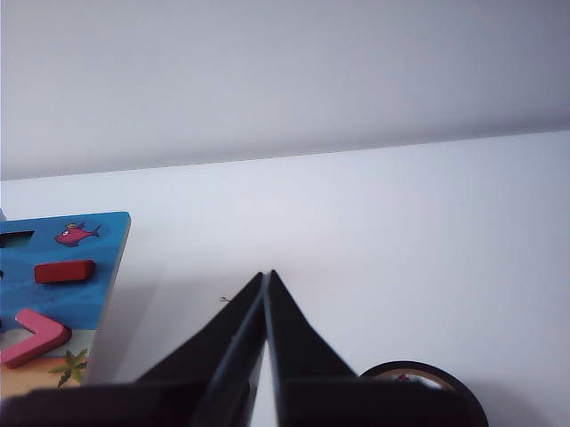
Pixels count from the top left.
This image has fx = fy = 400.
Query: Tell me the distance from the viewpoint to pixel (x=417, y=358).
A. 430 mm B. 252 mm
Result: B. 252 mm
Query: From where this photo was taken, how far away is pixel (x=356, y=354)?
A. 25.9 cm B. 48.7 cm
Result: A. 25.9 cm
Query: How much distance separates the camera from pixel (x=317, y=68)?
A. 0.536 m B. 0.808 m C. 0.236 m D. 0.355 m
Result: A. 0.536 m
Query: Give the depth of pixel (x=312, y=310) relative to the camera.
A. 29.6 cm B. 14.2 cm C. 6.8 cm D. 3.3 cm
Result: A. 29.6 cm
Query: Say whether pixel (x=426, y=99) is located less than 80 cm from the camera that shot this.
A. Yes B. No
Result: A. Yes
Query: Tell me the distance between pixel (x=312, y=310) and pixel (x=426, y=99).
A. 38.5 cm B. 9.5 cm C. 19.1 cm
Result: A. 38.5 cm
